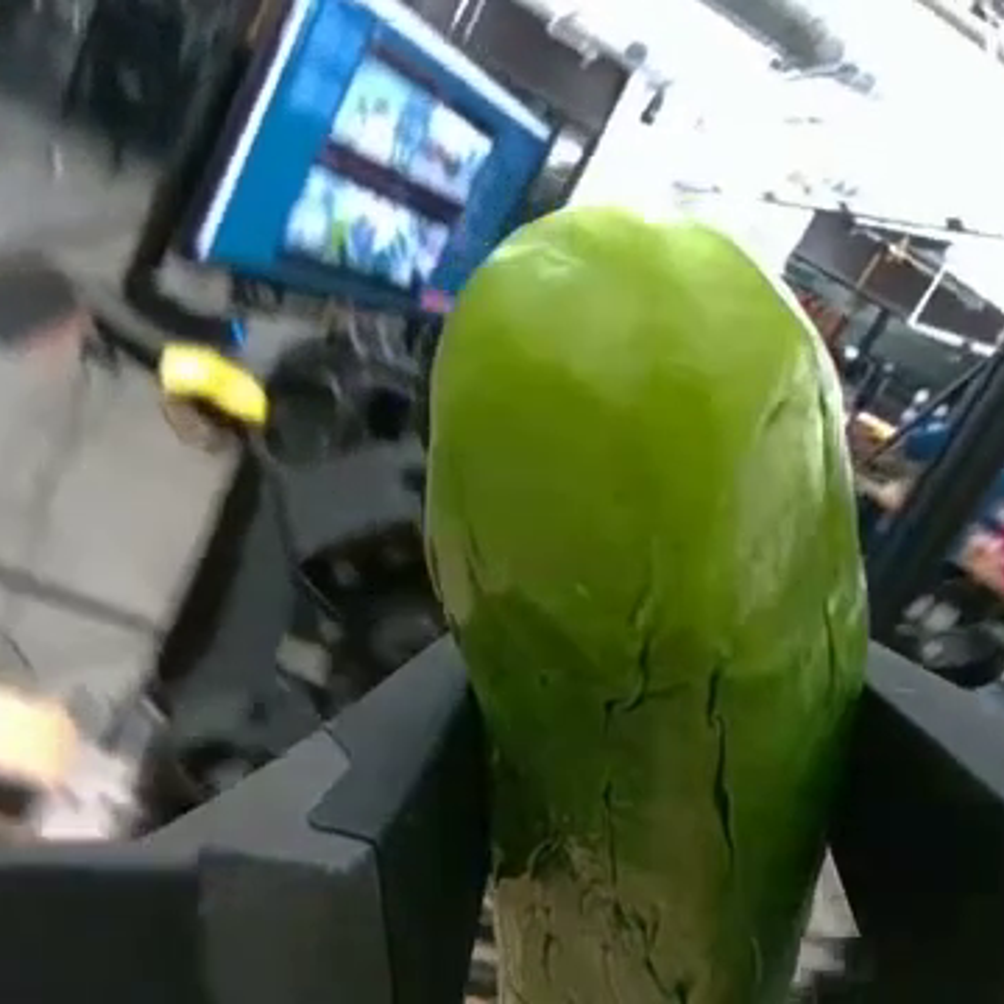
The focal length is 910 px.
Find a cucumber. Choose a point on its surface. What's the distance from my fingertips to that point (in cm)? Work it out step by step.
Where the fingertips would meet: pixel (645, 668), depth ≈ 11.0 cm
Cucumber: pixel (645, 520), depth ≈ 7.1 cm
Ahead = object depth − fingertip depth = 7.1 − 11.0 = -3.9 cm
Right of the fingertips ≈ -0.4 cm
Down from the fingertips ≈ -1.8 cm
Total distance = √(ahead² + right² + down²) = √((-3.9)² + (-0.4)² + (-1.8)²) = 4.3 cm
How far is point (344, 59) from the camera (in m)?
1.14
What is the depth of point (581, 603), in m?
0.07
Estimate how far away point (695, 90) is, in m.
4.47
